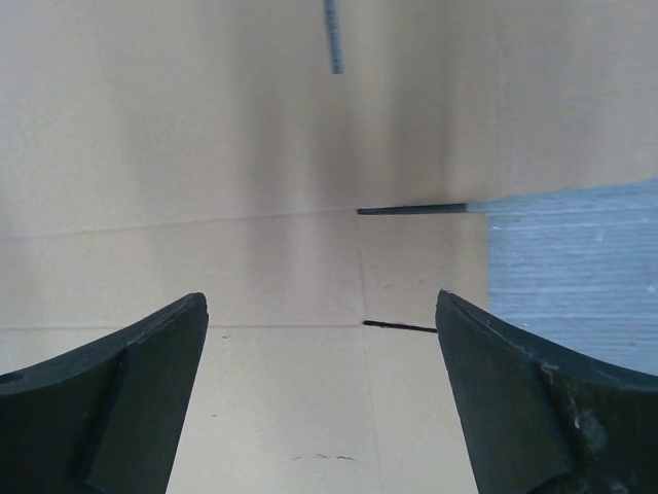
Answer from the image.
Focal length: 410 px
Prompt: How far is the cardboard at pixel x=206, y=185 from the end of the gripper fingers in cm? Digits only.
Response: 9.7

